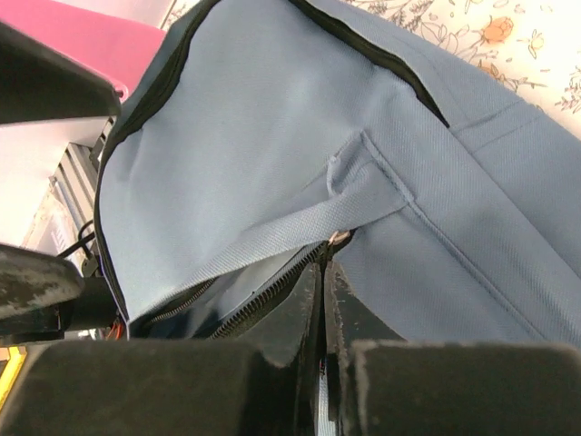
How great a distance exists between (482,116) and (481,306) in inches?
3.95

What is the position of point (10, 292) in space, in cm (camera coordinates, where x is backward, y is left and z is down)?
(-10.3, 7.0, 1.9)

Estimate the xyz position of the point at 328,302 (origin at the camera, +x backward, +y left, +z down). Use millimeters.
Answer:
(-104, -10, 22)

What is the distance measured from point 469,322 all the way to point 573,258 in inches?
2.22

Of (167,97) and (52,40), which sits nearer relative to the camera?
(167,97)

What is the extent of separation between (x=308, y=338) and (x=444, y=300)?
0.396ft

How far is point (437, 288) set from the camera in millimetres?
180

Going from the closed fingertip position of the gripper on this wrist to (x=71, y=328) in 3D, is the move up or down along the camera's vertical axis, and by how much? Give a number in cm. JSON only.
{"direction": "down", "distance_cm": 10.4}

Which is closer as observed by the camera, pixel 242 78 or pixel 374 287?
pixel 374 287

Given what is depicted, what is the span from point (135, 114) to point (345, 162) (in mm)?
179

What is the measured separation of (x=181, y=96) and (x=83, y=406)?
0.278 m

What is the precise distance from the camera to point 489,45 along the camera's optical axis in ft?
0.870

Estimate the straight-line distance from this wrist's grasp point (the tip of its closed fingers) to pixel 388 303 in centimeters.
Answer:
5.4

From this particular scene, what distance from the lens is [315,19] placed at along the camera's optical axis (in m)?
0.242

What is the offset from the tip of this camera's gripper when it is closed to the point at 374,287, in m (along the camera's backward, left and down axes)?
(-0.038, -0.028, 0.013)

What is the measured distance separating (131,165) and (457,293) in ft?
0.785

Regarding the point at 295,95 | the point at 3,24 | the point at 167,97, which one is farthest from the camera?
the point at 167,97

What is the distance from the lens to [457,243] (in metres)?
0.179

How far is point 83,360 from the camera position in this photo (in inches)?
1.38

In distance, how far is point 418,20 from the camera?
30.3 centimetres

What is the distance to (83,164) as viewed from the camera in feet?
2.132

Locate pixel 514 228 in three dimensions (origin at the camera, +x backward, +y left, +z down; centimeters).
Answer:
(-17.1, -10.3, 0.5)

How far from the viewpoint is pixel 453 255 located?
0.181 meters

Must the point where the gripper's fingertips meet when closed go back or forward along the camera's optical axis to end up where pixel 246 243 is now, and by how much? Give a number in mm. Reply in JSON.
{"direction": "forward", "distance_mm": 39}

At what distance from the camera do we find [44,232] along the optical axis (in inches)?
27.37

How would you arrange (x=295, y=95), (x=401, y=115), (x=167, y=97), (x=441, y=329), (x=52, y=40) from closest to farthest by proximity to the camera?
(x=441, y=329)
(x=401, y=115)
(x=295, y=95)
(x=167, y=97)
(x=52, y=40)

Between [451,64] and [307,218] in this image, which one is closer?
[307,218]
